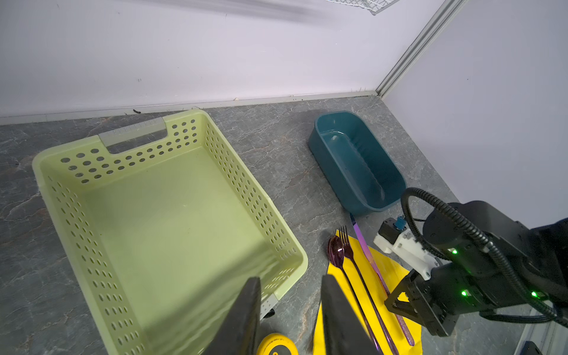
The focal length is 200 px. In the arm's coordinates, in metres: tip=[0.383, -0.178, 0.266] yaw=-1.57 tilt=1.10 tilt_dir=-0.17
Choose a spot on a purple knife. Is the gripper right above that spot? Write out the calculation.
Purple knife: at (365, 251)
Spot straight below the gripper: (231, 313)
Error right in the picture ≈ 0.254 m
Error up in the picture ≈ 0.100 m
Picture right, in the arm's axes = (cos(yaw), sin(yaw)) = (cos(-1.57), sin(-1.57)) = (0.001, -1.000)
Picture up, in the arm's axes = (-sin(yaw), cos(yaw)) = (1.000, 0.001)
Move = error right × picture right + error up × picture up = 0.254 × (0.001, -1.000) + 0.100 × (1.000, 0.001) = (0.100, -0.254) m
New position = tip + move = (0.383, -0.178) + (0.100, -0.254) = (0.483, -0.432) m
Length of the move = √(0.100² + (-0.254)²) = 0.273 m
Lined up (within 0.02 m)? 0.273 ≥ 0.02, so no
